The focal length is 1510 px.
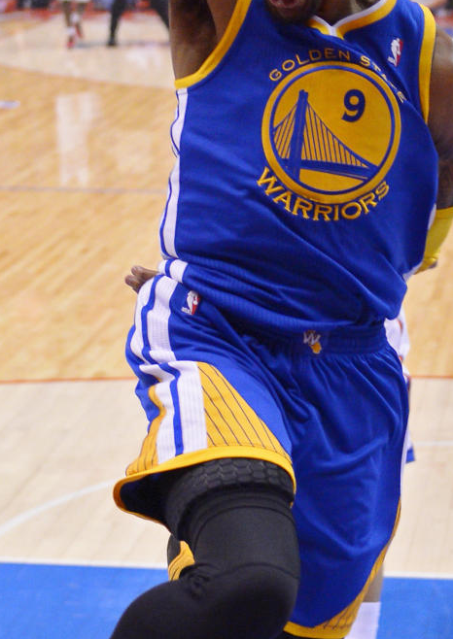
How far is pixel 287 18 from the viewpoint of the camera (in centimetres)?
287

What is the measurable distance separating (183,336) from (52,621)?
2.13 metres

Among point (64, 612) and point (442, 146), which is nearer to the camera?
point (442, 146)

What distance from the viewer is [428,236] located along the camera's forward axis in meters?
3.30

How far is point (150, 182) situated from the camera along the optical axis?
423 inches

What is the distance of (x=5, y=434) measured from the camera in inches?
248

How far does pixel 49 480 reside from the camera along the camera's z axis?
5.81 metres

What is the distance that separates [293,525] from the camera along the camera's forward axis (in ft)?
8.58

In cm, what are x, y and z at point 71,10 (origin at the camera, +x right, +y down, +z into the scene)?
(-191, -381, 1854)

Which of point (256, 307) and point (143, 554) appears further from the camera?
point (143, 554)

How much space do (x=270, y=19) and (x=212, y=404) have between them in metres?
0.76

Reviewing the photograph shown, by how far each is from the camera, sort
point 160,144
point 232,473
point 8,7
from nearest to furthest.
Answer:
1. point 232,473
2. point 160,144
3. point 8,7

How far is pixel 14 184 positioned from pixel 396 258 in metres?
8.08

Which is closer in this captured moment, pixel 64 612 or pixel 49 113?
pixel 64 612

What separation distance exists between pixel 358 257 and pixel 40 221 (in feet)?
23.2

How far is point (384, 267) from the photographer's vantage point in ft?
9.85

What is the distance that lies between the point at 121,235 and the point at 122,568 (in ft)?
14.9

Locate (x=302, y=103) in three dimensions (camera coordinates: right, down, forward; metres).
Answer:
(0.15, -0.42, 2.88)

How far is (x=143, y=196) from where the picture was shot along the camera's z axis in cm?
1036

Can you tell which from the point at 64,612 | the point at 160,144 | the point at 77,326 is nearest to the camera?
the point at 64,612

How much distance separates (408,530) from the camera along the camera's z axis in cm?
539

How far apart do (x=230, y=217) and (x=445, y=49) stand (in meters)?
0.62

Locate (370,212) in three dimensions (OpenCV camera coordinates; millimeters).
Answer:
(282, -210, 2935)
